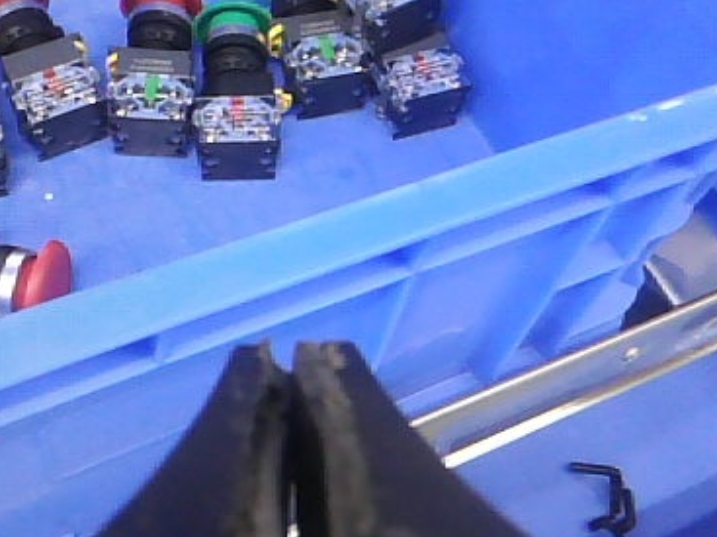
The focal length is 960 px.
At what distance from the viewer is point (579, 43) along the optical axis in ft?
1.189

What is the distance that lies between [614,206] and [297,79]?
19.1 cm

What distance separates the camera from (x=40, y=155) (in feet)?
1.322

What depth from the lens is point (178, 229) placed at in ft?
1.305

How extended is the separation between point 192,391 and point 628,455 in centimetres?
77.9

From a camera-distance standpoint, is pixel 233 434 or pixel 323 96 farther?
pixel 323 96

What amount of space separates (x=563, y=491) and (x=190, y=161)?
63.8 centimetres

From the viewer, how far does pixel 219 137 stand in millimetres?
392

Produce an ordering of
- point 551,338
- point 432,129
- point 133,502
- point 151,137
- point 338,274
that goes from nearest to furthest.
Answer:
point 133,502 → point 338,274 → point 551,338 → point 151,137 → point 432,129

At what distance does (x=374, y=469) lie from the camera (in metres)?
0.089

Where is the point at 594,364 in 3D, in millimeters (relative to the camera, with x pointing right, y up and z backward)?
(89, -36, -376)

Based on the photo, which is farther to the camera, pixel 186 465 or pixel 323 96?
pixel 323 96

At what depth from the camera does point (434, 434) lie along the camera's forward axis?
35.4 cm

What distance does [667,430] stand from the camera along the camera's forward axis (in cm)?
98.6

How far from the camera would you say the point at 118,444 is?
10.63 inches

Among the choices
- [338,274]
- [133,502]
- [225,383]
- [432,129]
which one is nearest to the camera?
[133,502]

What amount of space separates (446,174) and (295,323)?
0.056 meters

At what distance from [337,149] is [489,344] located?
12.8 centimetres

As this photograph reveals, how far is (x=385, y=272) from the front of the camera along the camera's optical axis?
0.237 m

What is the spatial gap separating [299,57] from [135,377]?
22.2 centimetres

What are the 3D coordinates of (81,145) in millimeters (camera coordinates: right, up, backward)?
(-122, 54, -411)

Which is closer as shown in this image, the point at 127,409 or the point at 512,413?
the point at 127,409

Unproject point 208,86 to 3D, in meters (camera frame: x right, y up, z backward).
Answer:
(-0.065, 0.078, -0.404)
